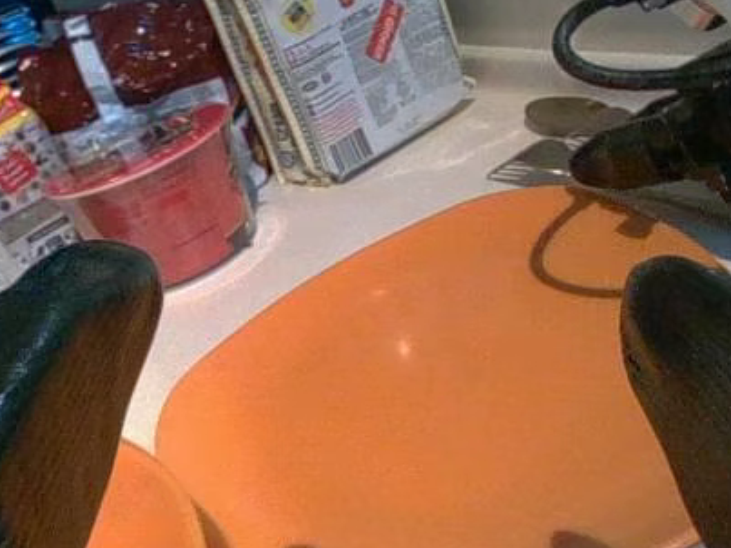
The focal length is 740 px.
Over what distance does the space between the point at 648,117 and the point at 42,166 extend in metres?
0.396

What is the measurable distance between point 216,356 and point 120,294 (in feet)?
0.905

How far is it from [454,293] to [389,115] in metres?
0.210

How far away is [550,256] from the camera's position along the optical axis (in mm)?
336

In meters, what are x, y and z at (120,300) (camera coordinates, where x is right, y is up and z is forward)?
(-0.028, -0.003, 0.084)

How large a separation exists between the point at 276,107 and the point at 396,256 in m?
0.187

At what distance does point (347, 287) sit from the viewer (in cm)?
37.3

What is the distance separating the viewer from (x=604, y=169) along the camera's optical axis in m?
0.326

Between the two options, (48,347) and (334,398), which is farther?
(334,398)

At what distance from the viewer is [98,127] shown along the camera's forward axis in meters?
0.518

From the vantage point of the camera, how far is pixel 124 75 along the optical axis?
0.505 meters

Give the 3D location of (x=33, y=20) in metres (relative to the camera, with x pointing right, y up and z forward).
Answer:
(-0.279, 0.213, 0.591)

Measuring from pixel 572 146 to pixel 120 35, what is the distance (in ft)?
1.043

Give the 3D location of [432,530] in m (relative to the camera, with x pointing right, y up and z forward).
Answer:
(0.021, -0.079, 0.237)

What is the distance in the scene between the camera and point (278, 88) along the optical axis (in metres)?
0.486

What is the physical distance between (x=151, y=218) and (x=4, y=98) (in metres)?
0.167

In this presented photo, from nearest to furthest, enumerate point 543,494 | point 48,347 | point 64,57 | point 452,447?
point 48,347 < point 543,494 < point 452,447 < point 64,57

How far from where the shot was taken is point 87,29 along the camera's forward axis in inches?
19.56

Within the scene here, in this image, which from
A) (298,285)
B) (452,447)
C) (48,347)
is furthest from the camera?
(298,285)

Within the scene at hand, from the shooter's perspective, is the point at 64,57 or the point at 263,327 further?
the point at 64,57

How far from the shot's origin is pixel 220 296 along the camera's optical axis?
441 millimetres

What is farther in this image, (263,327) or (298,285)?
(298,285)

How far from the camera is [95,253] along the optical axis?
0.286ft
